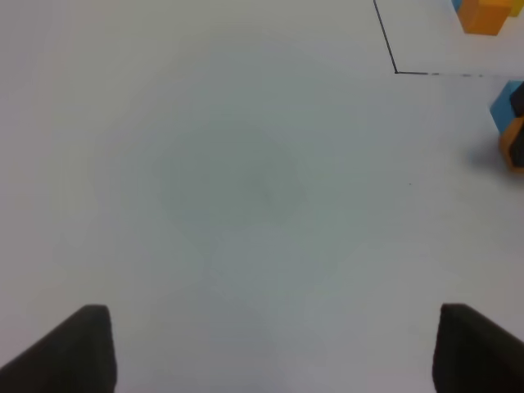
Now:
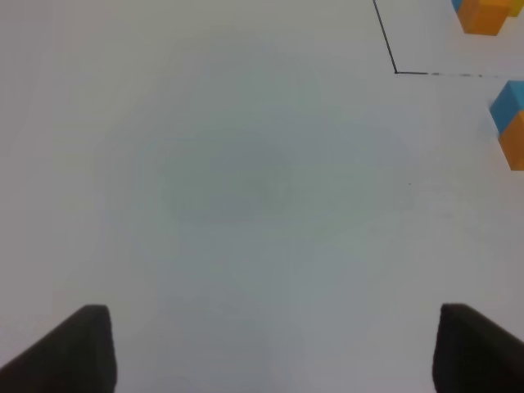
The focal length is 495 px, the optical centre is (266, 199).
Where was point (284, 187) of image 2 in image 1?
[284, 186]
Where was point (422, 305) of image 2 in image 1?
[421, 306]
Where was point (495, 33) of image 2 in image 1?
[495, 34]
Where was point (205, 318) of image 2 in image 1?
[204, 318]
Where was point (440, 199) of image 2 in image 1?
[440, 199]
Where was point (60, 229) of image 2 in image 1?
[59, 228]
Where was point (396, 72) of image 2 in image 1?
[396, 72]
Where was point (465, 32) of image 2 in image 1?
[465, 32]
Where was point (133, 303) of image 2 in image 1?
[132, 303]
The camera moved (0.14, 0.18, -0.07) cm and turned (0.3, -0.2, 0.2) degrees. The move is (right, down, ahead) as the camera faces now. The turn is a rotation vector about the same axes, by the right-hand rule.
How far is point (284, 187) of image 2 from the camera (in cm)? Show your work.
In image 1: (284, 186)
Lens distortion: small
Without the rotation = (284, 186) rotated by (-0.3, 0.2, -0.2) degrees = (286, 189)
Parallax in x = 286 − 284 = 2 px, too small to triangulate
Depth by eye ≈ 42.2 cm
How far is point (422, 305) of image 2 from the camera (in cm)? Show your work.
In image 1: (421, 306)
Lens distortion: small
Without the rotation = (421, 306) rotated by (-0.3, 0.2, -0.2) degrees = (423, 308)
Parallax in y = 308 − 305 = 3 px, too small to triangulate
Depth by eye ≈ 37.7 cm
